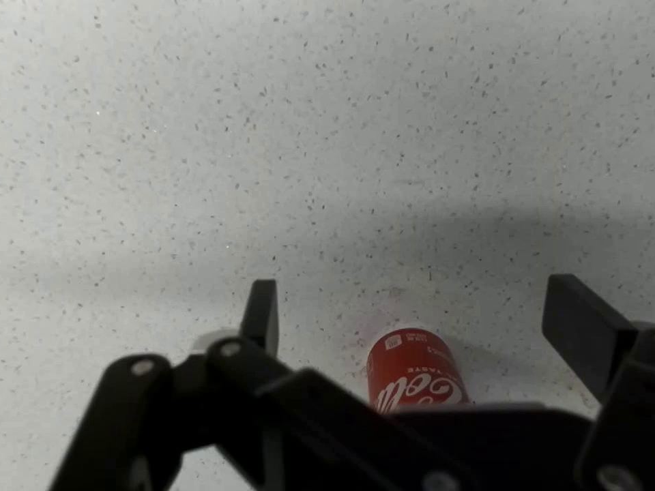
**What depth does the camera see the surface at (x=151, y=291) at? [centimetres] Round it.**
33 cm.

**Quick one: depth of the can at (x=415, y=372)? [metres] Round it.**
0.26 m.

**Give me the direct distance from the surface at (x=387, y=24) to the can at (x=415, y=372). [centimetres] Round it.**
19 cm.

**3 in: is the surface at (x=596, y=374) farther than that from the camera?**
Yes.

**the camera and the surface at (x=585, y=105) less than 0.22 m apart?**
No.

